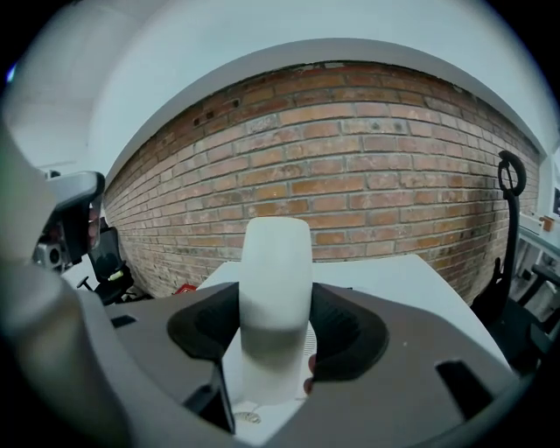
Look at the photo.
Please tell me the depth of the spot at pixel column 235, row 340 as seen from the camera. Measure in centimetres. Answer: Roughly 23.4 centimetres
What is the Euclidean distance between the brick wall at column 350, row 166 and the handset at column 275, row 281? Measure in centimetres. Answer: Roughly 41.0 centimetres
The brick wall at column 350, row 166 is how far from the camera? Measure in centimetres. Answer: Roughly 35.9 centimetres
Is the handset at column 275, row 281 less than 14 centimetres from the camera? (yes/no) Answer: Yes
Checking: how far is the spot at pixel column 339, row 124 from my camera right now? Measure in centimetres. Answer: Roughly 33.1 centimetres
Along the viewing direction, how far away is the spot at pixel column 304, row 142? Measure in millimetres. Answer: Roughly 371 millimetres
